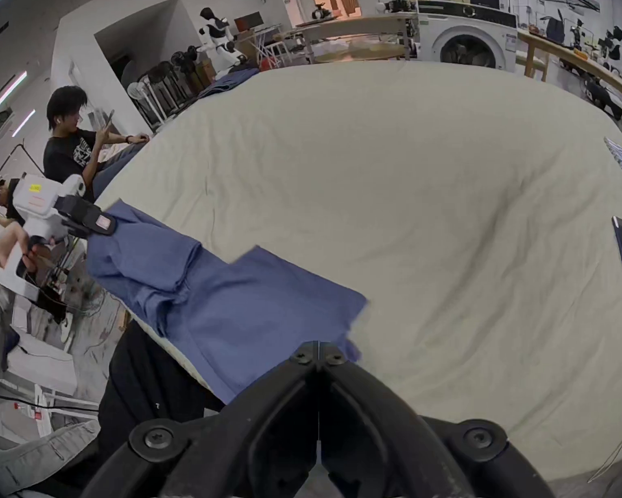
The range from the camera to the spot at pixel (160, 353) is 14.6in.
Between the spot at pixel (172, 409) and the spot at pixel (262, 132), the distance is 25.4in.
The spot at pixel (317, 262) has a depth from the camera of 11.7in.
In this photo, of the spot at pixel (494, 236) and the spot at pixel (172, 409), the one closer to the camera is the spot at pixel (494, 236).
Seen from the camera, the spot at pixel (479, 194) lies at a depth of 11.0in.
